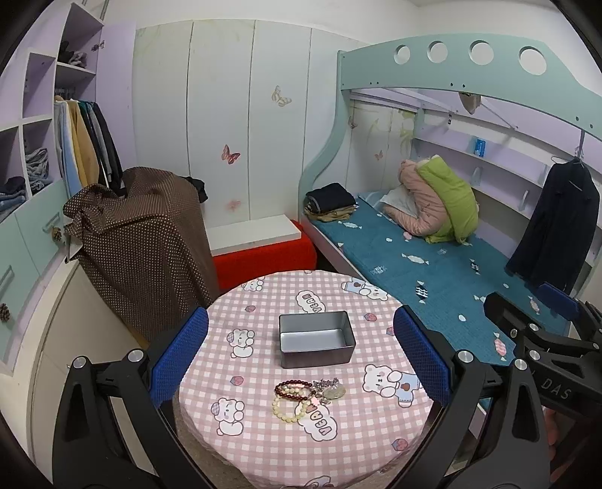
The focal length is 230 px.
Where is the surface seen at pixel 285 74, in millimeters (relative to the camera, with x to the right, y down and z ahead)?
(-102, -1093, 1217)

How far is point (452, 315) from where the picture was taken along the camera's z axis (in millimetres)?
845

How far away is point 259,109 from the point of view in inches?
50.69

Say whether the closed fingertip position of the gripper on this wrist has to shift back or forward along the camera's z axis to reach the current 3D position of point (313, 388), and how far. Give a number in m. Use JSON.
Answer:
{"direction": "forward", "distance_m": 0.240}

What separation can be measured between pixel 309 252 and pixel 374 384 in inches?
47.50

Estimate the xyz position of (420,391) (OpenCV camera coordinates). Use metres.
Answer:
(0.240, 0.302, 0.349)

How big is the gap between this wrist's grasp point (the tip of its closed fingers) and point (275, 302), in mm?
467

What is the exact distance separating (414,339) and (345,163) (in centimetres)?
179.1

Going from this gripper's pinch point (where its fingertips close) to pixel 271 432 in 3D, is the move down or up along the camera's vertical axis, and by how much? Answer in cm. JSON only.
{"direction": "down", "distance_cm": 29.3}

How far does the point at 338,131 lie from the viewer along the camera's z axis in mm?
1547

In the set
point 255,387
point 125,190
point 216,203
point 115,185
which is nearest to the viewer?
point 255,387

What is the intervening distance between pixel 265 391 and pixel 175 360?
0.376 m

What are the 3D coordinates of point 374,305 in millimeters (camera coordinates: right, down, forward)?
(190, 165, 569)

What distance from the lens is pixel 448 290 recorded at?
0.991 metres

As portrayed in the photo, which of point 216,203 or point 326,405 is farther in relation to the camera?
point 216,203

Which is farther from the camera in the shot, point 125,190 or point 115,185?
point 125,190

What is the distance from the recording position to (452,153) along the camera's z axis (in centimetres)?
152.3

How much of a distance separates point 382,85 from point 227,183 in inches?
45.25

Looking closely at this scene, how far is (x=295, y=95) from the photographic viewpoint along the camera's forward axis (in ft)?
4.333

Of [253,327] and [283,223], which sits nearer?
[253,327]

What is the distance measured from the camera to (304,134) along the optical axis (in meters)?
1.492

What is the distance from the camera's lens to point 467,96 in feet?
2.099

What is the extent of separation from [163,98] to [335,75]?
1157 millimetres

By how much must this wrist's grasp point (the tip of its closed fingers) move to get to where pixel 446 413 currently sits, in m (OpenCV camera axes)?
(0.043, 0.016, -0.087)

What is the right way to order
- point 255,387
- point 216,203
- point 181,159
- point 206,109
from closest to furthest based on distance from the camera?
1. point 255,387
2. point 206,109
3. point 181,159
4. point 216,203

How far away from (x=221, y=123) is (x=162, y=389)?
1489 millimetres

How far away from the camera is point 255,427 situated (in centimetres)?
30.0
